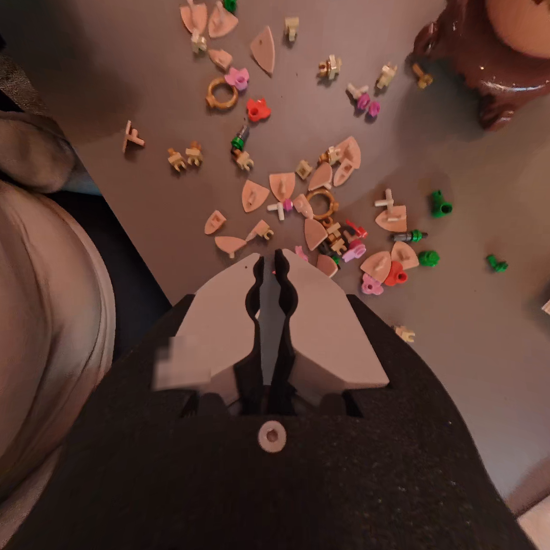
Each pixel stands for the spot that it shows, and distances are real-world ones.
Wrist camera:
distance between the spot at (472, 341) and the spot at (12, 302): 27.1 centimetres
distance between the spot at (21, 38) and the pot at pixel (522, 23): 27.4 centimetres
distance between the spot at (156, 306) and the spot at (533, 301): 29.8 centimetres
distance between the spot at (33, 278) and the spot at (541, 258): 32.6 centimetres
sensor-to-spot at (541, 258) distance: 14.4 centimetres
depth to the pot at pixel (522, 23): 9.8 centimetres
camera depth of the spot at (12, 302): 13.1 centimetres
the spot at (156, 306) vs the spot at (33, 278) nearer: the spot at (33, 278)
